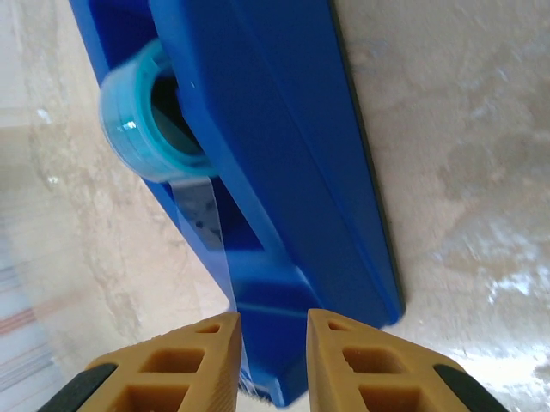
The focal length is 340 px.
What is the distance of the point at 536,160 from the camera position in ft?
0.316

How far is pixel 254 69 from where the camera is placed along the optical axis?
90mm

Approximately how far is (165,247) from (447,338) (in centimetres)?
19.6

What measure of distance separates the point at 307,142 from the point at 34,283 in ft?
2.388

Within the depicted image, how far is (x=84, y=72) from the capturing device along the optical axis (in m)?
0.263

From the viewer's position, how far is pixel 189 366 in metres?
0.073

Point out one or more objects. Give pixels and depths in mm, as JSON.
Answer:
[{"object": "single tape roll", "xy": [146, 121], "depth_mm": 82}]

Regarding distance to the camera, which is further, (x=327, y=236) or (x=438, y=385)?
(x=327, y=236)

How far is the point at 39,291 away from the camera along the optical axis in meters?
0.627

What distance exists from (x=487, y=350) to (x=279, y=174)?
0.100 metres

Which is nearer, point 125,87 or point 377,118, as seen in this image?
point 125,87

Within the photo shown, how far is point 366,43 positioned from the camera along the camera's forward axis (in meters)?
0.118

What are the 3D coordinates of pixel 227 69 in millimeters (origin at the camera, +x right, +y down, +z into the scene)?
(-11, -34, 85)

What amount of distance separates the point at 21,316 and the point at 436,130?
92.9 cm

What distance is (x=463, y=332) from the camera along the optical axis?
0.407ft

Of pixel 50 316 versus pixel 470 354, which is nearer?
pixel 470 354

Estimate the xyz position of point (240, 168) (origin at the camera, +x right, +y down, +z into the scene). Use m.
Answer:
(-0.008, -0.009, 0.087)

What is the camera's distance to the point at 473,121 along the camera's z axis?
0.103 metres
